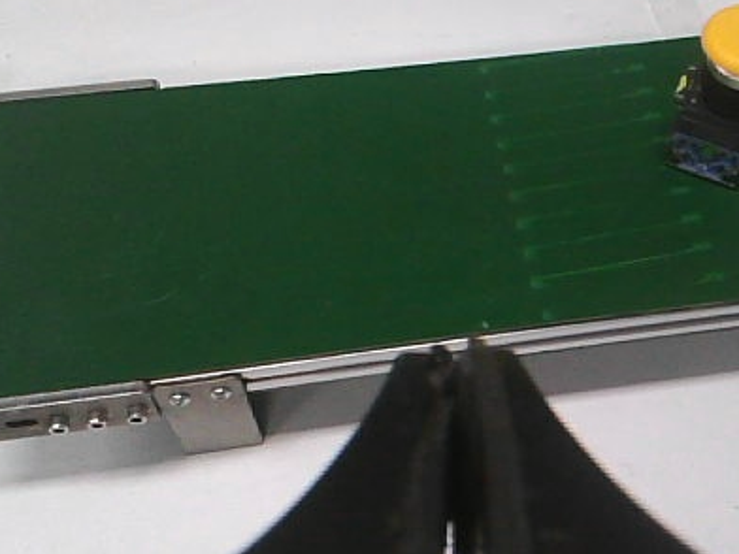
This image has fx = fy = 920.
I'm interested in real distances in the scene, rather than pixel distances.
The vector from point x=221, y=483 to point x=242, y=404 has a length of 5.0 cm.
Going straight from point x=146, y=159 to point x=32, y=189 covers 4.7 cm.
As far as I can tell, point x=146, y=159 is 41.7 cm from the camera.
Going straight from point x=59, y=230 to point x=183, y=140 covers 6.5 cm.
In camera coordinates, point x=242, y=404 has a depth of 38.3 cm.
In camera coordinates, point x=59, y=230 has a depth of 39.9 cm.
